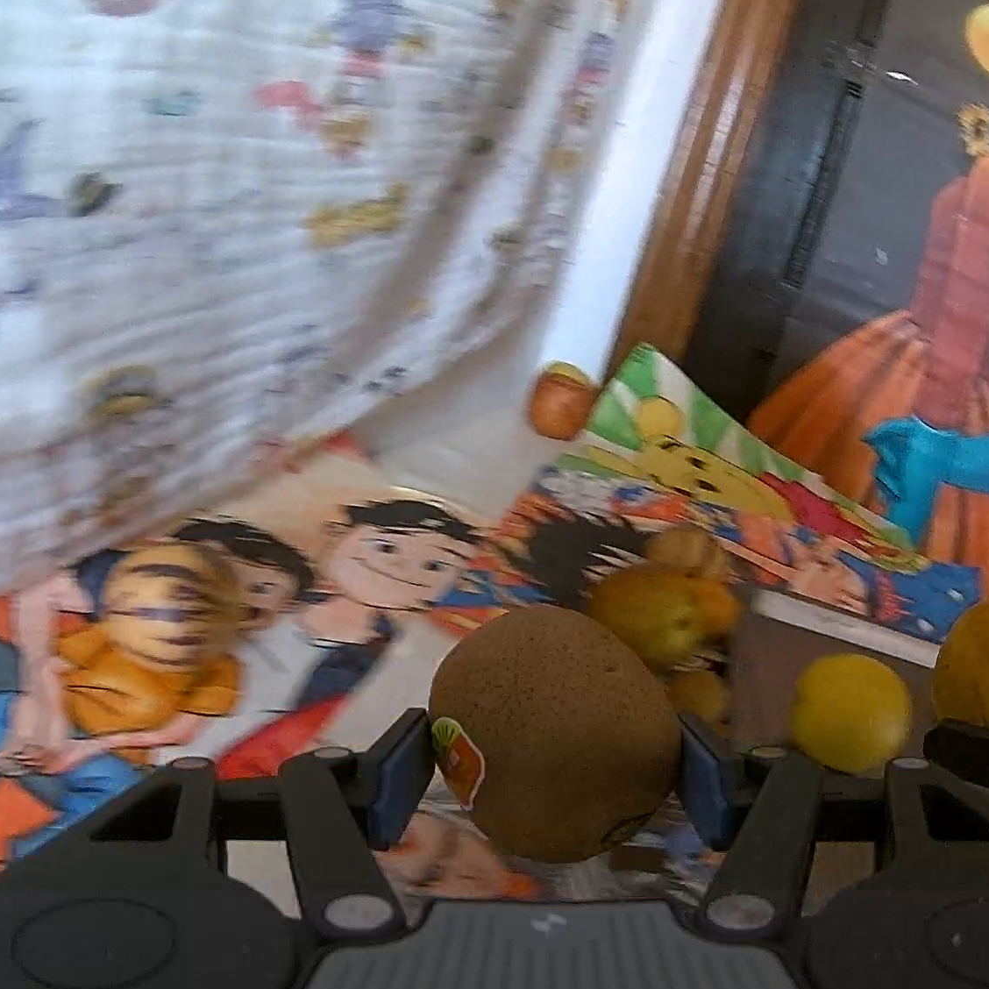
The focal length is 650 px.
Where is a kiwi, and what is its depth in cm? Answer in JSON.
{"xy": [576, 734], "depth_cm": 12.1}
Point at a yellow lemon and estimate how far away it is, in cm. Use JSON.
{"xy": [853, 707], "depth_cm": 26.0}
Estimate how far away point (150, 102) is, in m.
0.136
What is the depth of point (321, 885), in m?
0.062
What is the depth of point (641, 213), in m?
0.609
